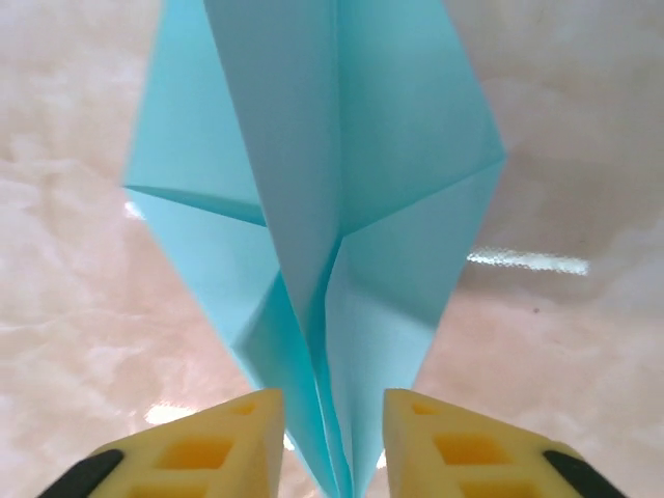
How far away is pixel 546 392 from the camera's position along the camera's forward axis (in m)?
0.13

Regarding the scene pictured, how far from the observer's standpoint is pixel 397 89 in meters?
0.12

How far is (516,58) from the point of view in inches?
4.53

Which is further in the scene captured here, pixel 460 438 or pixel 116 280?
pixel 116 280

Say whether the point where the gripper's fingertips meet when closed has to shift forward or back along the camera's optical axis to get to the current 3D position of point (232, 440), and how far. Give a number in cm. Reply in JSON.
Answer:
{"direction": "back", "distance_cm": 2.5}

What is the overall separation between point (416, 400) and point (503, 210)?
0.07m

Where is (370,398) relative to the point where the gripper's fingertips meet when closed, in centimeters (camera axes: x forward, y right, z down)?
(3.4, 1.1, 1.0)

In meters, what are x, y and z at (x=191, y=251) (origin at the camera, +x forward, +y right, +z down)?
(0.136, -0.047, -0.001)

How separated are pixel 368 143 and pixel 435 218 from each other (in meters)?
0.03

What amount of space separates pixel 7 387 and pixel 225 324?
0.09m

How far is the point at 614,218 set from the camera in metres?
0.12

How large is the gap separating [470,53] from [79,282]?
149 mm

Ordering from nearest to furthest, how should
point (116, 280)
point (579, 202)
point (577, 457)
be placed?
point (577, 457)
point (579, 202)
point (116, 280)

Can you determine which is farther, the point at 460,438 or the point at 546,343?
the point at 546,343

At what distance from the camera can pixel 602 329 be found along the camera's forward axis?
0.12 m

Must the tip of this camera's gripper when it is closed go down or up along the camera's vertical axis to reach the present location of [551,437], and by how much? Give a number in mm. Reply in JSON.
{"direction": "down", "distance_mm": 23}

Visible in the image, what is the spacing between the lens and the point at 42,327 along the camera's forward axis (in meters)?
0.15

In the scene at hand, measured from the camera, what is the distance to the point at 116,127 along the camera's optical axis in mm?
134

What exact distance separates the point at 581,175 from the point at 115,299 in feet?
0.51

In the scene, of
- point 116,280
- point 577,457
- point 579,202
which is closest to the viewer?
point 577,457

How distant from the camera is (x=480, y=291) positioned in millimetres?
125

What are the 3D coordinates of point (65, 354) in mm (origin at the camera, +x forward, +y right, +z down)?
(149, -98, 37)

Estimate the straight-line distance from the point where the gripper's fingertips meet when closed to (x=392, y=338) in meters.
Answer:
0.04

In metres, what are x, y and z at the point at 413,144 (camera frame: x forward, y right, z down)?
(0.121, 0.024, -0.032)

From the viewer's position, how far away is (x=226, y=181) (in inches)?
5.17

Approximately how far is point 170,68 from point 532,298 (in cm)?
13.4

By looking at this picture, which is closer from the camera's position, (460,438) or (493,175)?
(460,438)
